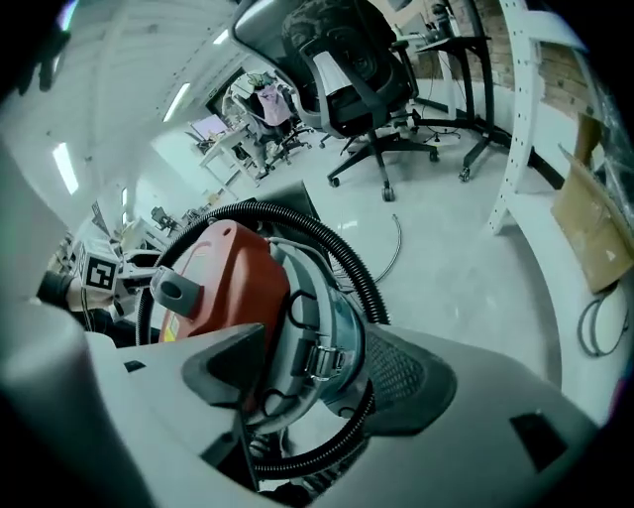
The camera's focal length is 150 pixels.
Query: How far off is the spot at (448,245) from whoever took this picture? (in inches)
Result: 16.0 in.
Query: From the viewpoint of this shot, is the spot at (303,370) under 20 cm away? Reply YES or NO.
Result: YES.
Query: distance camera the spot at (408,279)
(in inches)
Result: The depth is 16.8 in.
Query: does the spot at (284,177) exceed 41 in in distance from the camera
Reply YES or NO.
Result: YES.
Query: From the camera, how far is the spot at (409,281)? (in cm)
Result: Estimated at 42.2 cm.
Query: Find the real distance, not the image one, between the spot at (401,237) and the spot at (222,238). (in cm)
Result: ~56.2 cm
